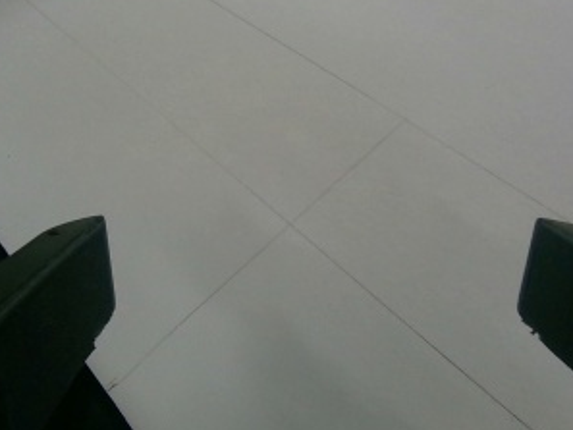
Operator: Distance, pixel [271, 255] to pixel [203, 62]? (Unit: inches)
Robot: 6 in
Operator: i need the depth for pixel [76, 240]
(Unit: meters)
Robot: 0.08 m
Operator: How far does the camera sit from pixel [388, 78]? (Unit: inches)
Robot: 10 in
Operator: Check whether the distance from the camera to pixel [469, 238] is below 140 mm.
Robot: nope
